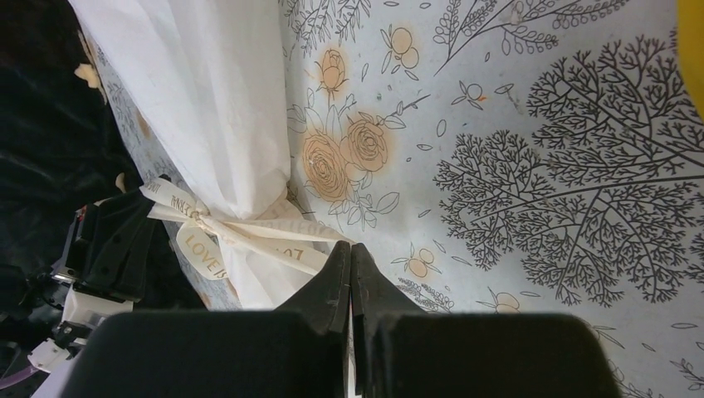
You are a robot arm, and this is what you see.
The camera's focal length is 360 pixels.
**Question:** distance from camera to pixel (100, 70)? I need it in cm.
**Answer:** about 51.4 centimetres

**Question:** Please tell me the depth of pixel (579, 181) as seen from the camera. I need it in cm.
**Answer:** about 11.2 centimetres

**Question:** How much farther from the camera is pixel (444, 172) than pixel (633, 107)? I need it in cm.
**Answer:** about 5.3 centimetres

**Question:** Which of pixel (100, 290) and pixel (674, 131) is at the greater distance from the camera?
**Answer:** pixel (100, 290)

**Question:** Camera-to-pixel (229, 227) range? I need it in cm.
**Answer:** about 22.0 centimetres

